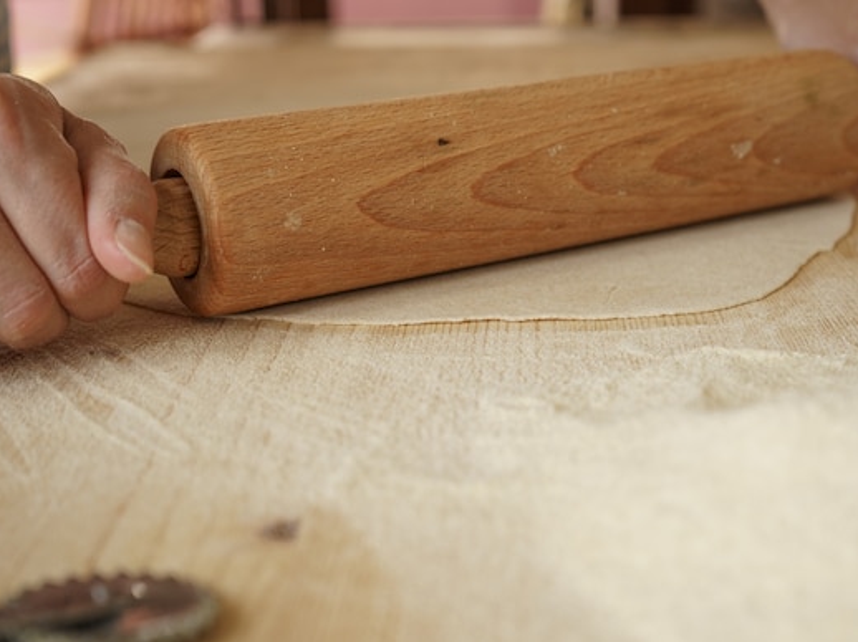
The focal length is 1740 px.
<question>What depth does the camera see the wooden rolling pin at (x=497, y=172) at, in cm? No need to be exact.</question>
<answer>Around 59 centimetres.</answer>
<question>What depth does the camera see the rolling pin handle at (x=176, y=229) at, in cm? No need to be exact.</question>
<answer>Around 53 centimetres.</answer>
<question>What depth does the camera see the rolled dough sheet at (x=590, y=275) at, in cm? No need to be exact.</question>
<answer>Around 60 centimetres.</answer>
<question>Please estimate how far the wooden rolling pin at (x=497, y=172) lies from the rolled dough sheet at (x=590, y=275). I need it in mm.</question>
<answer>Around 48 millimetres.</answer>
